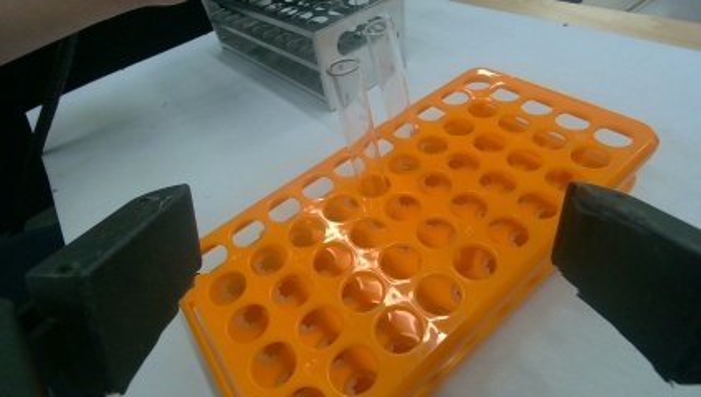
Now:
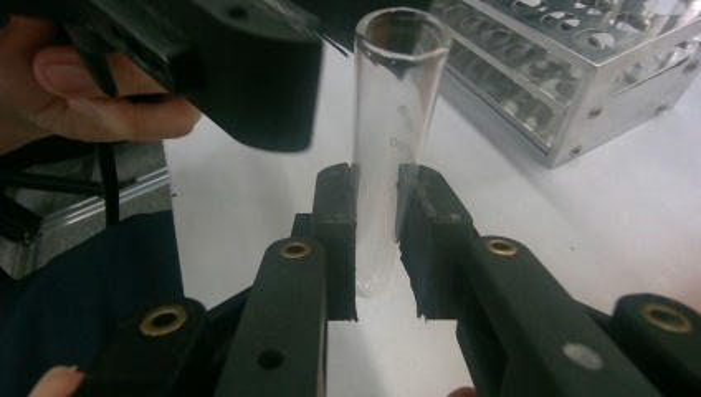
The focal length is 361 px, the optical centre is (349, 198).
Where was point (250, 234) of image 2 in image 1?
[120, 199]
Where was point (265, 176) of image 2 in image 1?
[132, 162]
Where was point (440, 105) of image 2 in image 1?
[263, 93]
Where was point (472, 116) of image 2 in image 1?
[283, 95]
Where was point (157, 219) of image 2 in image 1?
[47, 229]
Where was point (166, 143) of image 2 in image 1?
[46, 161]
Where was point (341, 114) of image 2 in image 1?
[191, 113]
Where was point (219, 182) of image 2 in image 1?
[94, 175]
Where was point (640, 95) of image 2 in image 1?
[368, 54]
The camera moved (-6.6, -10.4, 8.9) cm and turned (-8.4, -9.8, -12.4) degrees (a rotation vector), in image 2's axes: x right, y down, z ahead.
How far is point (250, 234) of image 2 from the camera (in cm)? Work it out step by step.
Match in image 1: (120, 199)
Lens distortion: small
Without the rotation = (120, 199) rotated by (8.4, 9.8, 12.4) degrees = (205, 108)
Shift in y = 108 - 234 = -126 px
Pixels from centre = 108 - 198 = -90 px
Depth = (focal length * move down - pixels from centre * move ahead) / shift = (361 * (-10.4) - (-90) * 8.9) / (-126) = (-3754.4 - (-801)) / (-126) = -2953.4 / (-126) = 23.4 cm
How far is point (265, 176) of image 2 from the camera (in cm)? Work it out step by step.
Match in image 1: (132, 162)
Lens distortion: small
Without the rotation = (132, 162) rotated by (8.4, 9.8, 12.4) degrees = (220, 75)
Shift in y = 75 - 176 = -101 px
Pixels from centre = 75 - 198 = -123 px
Depth = (focal length * move down - pixels from centre * move ahead) / shift = (361 * (-10.4) - (-123) * 8.9) / (-101) = (-3754.4 - (-1094.7)) / (-101) = -2659.7 / (-101) = 26.3 cm
